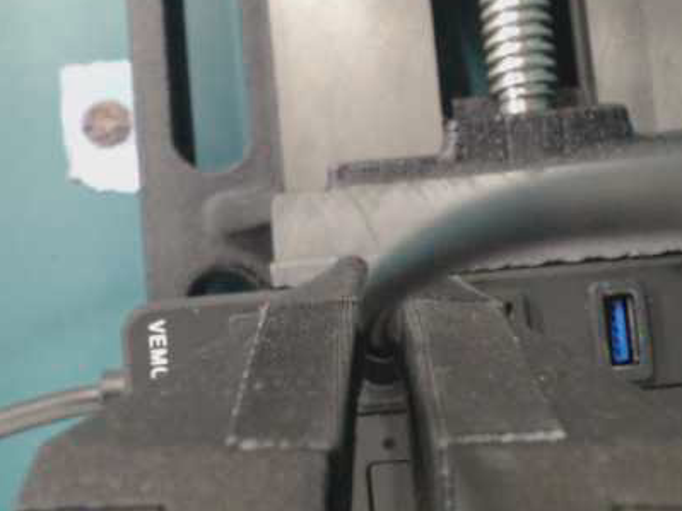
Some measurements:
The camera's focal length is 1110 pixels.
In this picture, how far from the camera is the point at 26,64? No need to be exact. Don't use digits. twenty-five centimetres
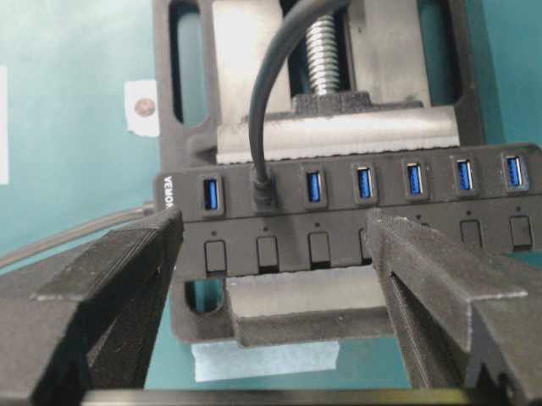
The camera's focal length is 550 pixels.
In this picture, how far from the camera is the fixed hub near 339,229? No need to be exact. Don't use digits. twenty-two centimetres
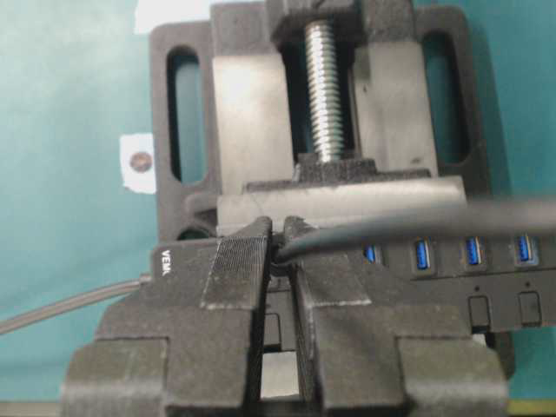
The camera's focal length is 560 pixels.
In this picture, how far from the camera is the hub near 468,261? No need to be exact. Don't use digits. twenty-two centimetres
